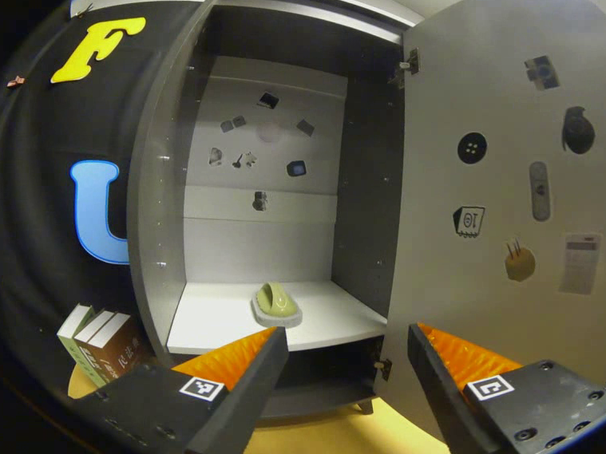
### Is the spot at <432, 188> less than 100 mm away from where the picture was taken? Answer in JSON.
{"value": false}

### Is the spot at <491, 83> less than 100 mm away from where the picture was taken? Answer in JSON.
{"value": false}

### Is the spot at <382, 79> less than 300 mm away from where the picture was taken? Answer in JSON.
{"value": false}

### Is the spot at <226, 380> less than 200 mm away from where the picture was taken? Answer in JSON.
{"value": true}

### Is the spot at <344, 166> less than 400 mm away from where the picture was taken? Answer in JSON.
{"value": false}

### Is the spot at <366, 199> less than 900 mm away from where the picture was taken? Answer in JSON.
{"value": true}

